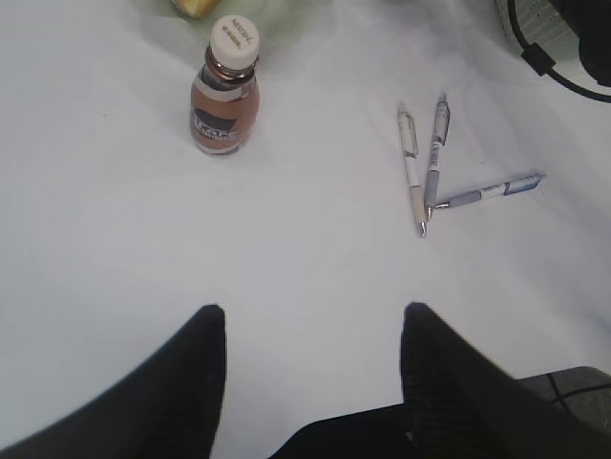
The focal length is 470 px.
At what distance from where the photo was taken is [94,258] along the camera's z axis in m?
0.415

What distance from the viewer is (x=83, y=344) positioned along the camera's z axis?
399 millimetres

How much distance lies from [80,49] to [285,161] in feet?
0.722

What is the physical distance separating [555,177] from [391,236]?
220mm

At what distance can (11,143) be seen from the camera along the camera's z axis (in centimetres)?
41.7

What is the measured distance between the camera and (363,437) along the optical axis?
439 millimetres

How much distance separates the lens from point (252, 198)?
460mm

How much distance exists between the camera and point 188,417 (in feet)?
0.287

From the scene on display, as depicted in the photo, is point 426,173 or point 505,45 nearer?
point 426,173

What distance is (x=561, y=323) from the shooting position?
20.23 inches

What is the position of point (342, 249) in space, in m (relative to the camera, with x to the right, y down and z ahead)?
(0.036, 0.035, 0.471)

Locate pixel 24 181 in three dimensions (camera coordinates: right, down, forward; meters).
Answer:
(-0.246, -0.029, 0.414)

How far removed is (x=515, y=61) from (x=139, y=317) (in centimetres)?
50.8

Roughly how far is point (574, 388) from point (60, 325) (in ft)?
1.673

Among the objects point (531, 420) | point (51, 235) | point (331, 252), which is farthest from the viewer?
point (331, 252)

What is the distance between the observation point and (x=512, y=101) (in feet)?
1.831

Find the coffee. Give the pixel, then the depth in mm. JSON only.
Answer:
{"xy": [224, 96], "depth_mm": 353}
